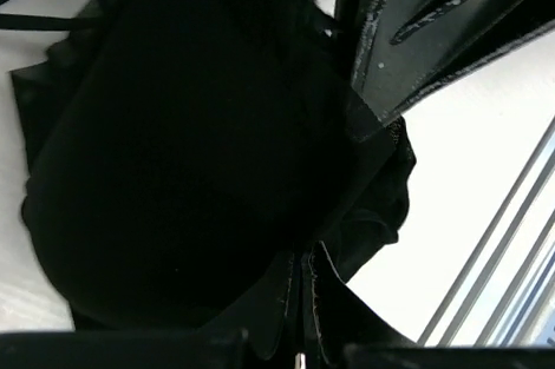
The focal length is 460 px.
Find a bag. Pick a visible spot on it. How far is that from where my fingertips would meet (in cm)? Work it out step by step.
Where the fingertips would meet: at (301, 253), depth ~ 14.9 cm
Bag: at (202, 143), depth ~ 14.7 cm
Ahead = object depth - fingertip depth = 14.7 - 14.9 = -0.2 cm
Right of the fingertips ~ -3.2 cm
Down from the fingertips ~ -3.5 cm
Total distance = sqrt(ahead**2 + right**2 + down**2) = sqrt((-0.2)**2 + (-3.2)**2 + (-3.5)**2) = 4.7 cm
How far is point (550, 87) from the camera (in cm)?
29.8
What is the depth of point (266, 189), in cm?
14.5
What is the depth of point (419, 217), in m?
0.270
